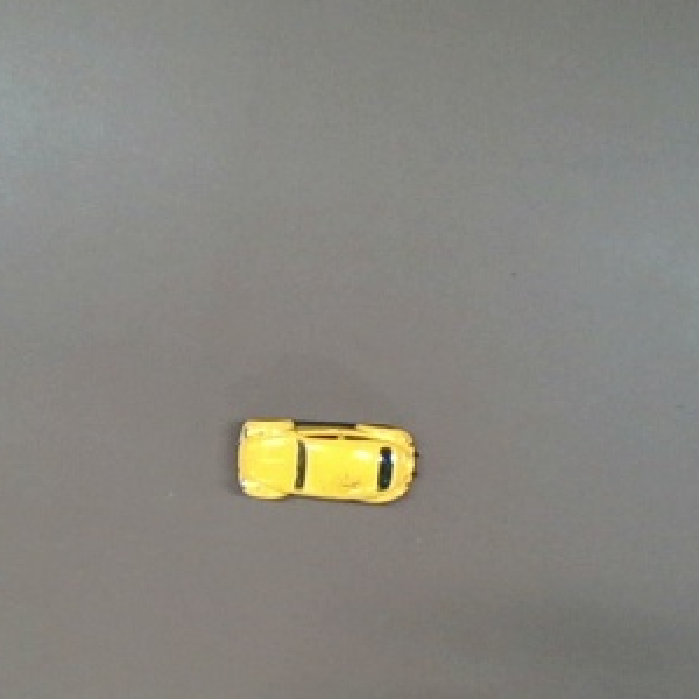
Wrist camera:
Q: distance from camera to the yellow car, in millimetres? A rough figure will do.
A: 528
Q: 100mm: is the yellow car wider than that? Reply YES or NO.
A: NO.
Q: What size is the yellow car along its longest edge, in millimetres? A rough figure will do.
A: 104
